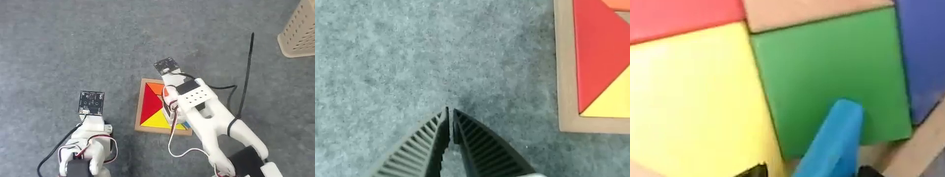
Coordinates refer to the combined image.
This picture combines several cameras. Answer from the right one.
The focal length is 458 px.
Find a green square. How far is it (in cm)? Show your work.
Position in the image: (829, 62)
Opposite edges: (766, 96), (904, 72)
Size in pixels = √((904 - 766)² + (96 - 72)²) = 140 px
Actual size ≈ 3.6 cm
Depth = focal length · actual size / size in pixels = 458 · 3.6 / 140 = 11.8 cm
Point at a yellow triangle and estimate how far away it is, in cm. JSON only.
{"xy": [665, 102], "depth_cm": 12.3}
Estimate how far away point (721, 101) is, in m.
0.123
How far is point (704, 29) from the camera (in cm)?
11.6
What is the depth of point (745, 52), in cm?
11.7
